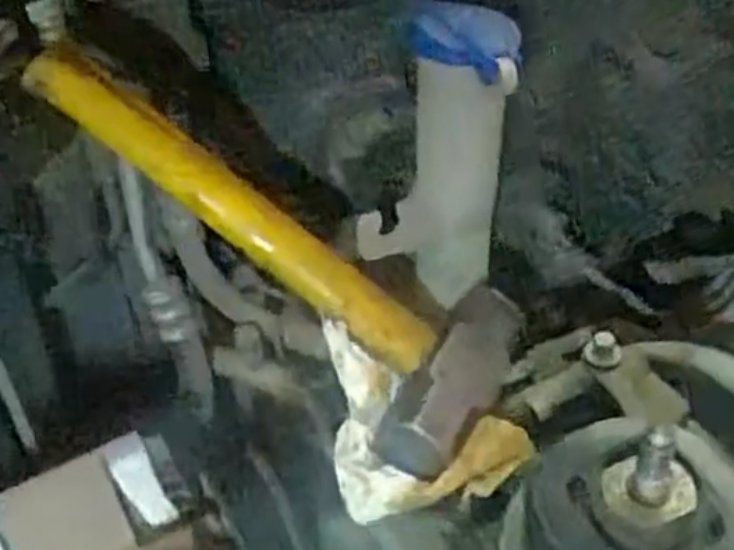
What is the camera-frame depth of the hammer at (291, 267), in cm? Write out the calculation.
Opposite edges: (51, 51), (522, 455)
Real size across the view ≈ 31.4 cm
Size in pixels = √((522 − 51)² + (455 − 51)²) = 621 px
Focal length ≈ 1000 px
Distance from the camera = focal length × real size / size in pixels = 1000 × 31.4 / 621 = 50.6 cm
